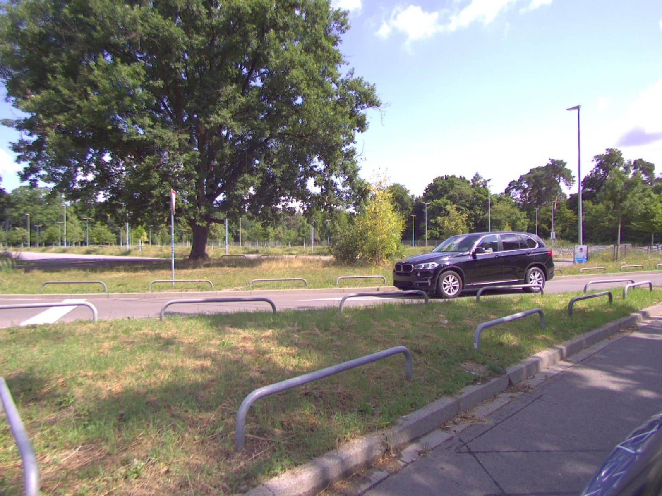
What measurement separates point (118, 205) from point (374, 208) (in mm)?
18993

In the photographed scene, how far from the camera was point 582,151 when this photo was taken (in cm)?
2328

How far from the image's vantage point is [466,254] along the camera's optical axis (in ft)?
36.8

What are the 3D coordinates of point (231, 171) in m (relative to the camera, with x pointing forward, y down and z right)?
(25.67, -4.70, -6.31)

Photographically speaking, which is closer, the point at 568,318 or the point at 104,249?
the point at 568,318

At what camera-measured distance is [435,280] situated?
10.8 m

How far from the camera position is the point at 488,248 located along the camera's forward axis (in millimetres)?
11147

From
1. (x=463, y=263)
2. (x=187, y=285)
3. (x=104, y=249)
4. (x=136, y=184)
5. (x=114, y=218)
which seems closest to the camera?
(x=463, y=263)

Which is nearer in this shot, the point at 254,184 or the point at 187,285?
the point at 187,285

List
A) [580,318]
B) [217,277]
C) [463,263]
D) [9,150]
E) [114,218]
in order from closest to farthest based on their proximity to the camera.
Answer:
[580,318], [463,263], [217,277], [9,150], [114,218]

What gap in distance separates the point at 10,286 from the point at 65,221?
65.8 m

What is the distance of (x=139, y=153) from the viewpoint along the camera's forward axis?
69.1 ft

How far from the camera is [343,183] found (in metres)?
23.6

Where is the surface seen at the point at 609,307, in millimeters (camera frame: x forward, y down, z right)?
(7822, 1032, 4996)

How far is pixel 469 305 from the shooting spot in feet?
26.6

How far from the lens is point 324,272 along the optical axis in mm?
17631

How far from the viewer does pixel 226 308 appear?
28.4 feet

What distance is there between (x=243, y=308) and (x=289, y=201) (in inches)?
553

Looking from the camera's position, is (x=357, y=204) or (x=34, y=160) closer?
(x=34, y=160)

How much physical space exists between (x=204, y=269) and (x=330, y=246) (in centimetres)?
912

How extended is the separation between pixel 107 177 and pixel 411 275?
2340 cm

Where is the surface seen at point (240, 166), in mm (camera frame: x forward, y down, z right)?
(24999, -4872, -5637)

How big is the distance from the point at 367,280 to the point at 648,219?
30071mm
